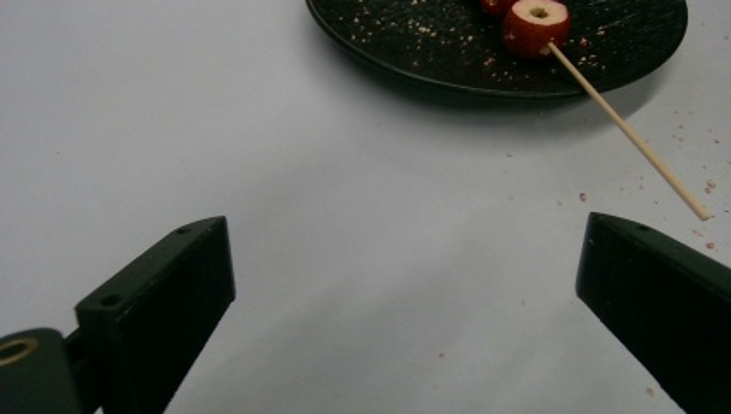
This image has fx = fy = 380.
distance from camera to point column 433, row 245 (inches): 5.7
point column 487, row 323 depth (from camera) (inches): 5.1
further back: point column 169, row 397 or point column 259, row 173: point column 259, row 173
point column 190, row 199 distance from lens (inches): 6.2
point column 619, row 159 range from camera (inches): 6.6
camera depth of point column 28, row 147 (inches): 6.9
